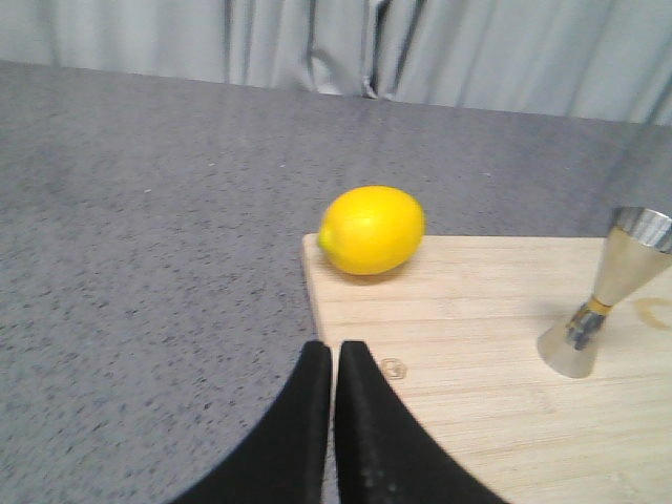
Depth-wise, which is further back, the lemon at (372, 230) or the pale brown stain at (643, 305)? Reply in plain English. The pale brown stain is further.
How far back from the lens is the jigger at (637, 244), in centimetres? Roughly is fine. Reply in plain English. About 29 cm from the camera.
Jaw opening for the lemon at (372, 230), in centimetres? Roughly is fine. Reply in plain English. 8 cm wide.
